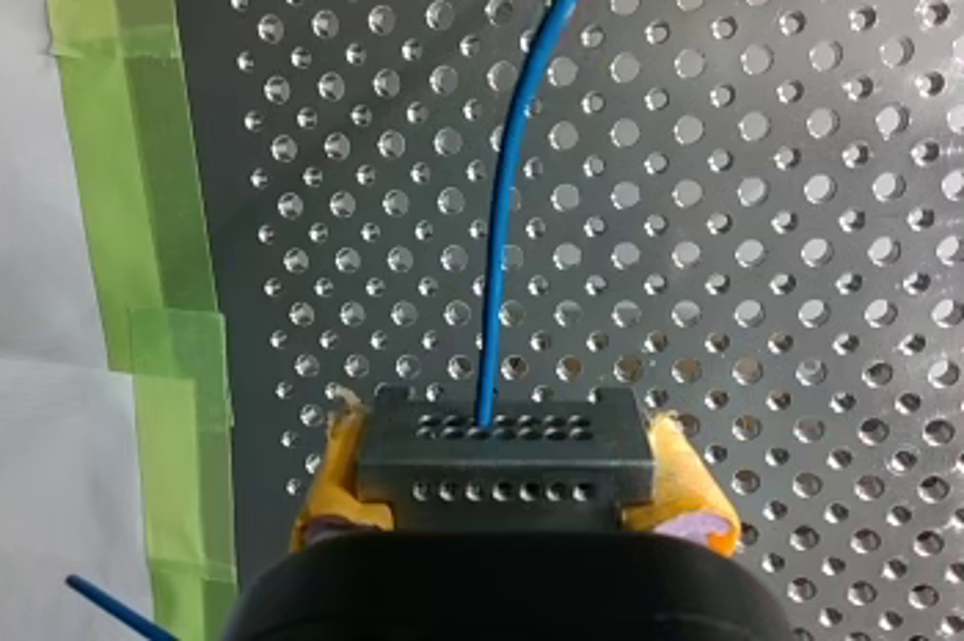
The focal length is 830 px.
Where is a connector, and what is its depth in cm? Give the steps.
Position in the image: (505, 438)
Endpoints: (359, 459), (651, 459)
Span in the image = 651 - 359 = 292 px
True span ≈ 4.0 cm
Distance from the camera = focal length × true span / span in the image = 830 × 4.0 / 292 = 11.4 cm
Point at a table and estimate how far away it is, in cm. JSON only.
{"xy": [797, 257], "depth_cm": 26.9}
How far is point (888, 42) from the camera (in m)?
0.250
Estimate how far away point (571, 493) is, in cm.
11.4
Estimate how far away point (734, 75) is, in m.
0.260
